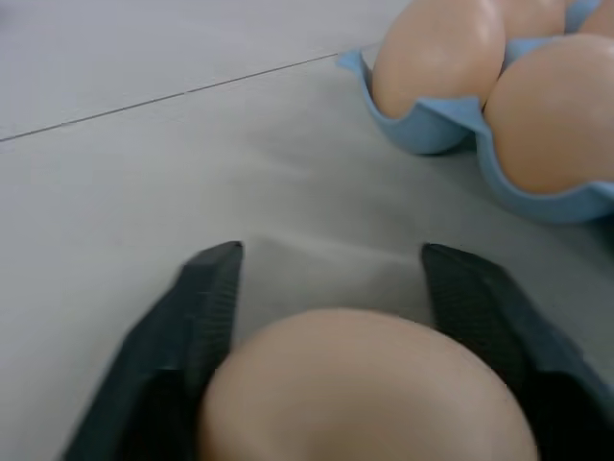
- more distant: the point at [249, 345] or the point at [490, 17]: the point at [490, 17]
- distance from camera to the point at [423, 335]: 63 millimeters
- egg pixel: [368, 390]
